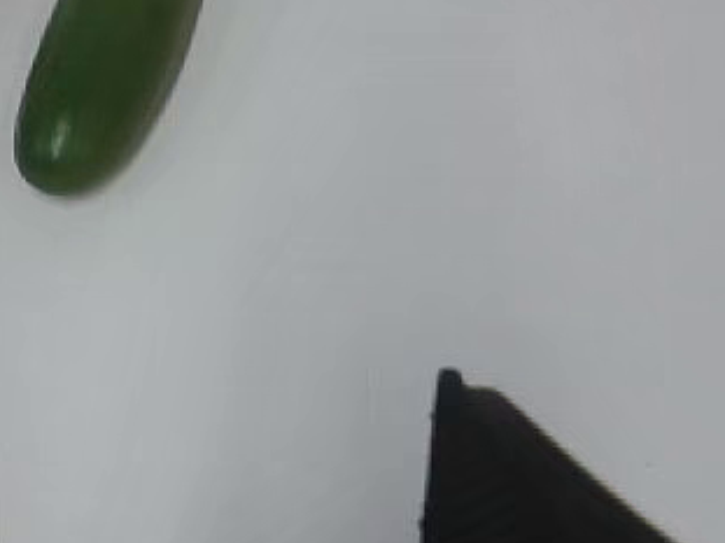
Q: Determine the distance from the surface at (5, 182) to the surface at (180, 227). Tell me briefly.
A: approx 0.066m
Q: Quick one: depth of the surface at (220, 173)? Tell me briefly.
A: The camera is 0.408m from the surface at (220, 173).
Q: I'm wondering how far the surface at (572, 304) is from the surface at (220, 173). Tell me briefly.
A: Just about 0.129m.
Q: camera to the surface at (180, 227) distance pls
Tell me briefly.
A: I'd estimate 0.395m.
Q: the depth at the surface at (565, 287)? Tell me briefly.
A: 0.395m, roughly.
